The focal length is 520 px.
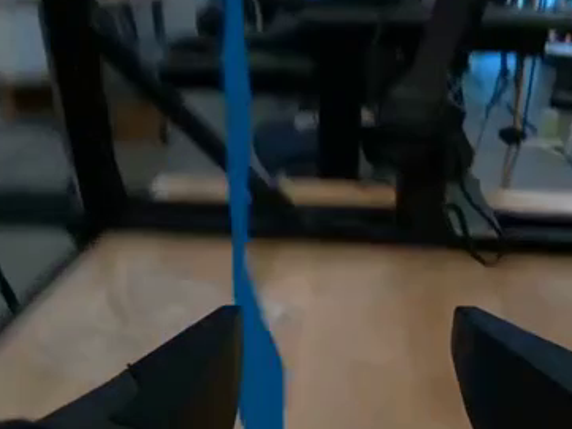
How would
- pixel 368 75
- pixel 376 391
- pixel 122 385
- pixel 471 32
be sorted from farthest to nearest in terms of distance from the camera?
pixel 368 75 → pixel 471 32 → pixel 376 391 → pixel 122 385

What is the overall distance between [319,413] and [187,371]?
0.972 ft

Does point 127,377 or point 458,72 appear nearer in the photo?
point 127,377

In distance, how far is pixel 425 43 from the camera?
51.7cm

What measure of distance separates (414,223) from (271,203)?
0.158m

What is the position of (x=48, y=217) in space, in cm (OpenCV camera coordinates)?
(-28.1, 0.4, 61.1)

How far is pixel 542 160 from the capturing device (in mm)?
3172

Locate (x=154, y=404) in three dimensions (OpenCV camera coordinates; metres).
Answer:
(-0.016, 0.024, 0.063)

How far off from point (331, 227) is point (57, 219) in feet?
1.055

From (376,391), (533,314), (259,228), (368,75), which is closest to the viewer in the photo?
(376,391)

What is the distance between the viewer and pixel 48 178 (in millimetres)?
2825

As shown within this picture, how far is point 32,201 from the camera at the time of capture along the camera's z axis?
64.7 centimetres

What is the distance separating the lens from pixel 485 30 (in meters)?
0.825

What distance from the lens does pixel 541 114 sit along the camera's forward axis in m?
3.598

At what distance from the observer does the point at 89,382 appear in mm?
376

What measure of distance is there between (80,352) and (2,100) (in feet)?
8.811

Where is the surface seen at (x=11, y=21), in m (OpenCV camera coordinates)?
(-1.635, -1.151, 3.131)

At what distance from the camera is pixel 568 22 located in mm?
826

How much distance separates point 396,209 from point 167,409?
1.736 feet

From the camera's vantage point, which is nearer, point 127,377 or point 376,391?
point 127,377

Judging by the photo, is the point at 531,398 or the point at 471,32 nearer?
the point at 531,398

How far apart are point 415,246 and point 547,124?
342.5cm

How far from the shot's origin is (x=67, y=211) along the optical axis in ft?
2.012
